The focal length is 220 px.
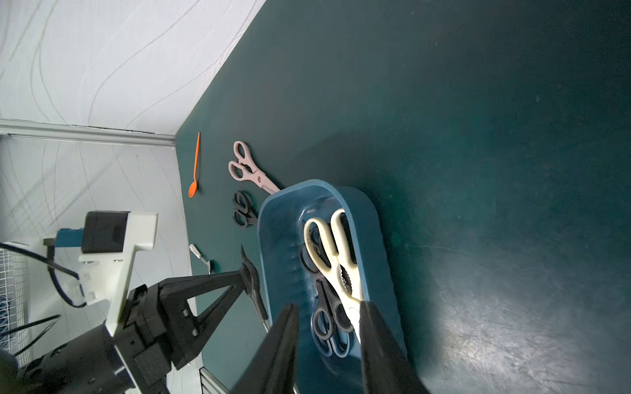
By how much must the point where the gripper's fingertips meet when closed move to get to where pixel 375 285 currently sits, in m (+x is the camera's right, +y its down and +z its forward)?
(0.051, 0.026, 0.103)

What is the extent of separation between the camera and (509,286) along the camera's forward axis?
17.6 cm

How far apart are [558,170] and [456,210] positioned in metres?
0.068

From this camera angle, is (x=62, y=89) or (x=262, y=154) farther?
(x=62, y=89)

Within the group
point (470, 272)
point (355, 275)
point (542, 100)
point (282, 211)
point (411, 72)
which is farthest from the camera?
point (282, 211)

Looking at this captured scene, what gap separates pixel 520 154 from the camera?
0.549ft

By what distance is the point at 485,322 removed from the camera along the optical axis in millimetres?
187

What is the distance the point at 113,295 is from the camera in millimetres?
185

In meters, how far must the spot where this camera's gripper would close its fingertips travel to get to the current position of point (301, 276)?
0.244

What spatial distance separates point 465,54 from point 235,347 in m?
0.628

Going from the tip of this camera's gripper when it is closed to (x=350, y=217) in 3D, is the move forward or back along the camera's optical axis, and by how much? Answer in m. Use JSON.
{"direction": "forward", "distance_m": 0.100}

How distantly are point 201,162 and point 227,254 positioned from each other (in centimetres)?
25.1

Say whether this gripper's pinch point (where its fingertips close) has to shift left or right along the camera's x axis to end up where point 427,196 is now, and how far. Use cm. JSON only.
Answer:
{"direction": "right", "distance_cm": 10.4}

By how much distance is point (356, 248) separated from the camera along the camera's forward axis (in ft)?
0.621

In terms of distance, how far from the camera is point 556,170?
0.155 meters

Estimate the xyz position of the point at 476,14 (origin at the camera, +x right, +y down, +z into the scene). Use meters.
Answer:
(0.130, -0.138, 0.182)

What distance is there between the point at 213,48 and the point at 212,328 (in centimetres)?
49.0

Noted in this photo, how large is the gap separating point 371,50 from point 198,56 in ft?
1.356

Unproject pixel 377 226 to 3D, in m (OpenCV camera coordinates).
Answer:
(0.061, 0.032, 0.231)

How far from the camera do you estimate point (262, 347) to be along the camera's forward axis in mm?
72

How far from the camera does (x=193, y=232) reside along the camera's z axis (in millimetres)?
667

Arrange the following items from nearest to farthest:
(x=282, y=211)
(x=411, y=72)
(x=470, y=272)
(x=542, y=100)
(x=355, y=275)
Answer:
(x=542, y=100), (x=470, y=272), (x=411, y=72), (x=355, y=275), (x=282, y=211)

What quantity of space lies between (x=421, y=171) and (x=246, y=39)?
1.306 feet

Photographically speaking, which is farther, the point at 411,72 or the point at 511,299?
the point at 411,72

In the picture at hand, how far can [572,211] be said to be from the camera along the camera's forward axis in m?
0.151

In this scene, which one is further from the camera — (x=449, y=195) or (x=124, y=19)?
(x=124, y=19)

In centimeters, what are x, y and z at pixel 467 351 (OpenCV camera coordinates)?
(13.3, 13.2, 19.7)
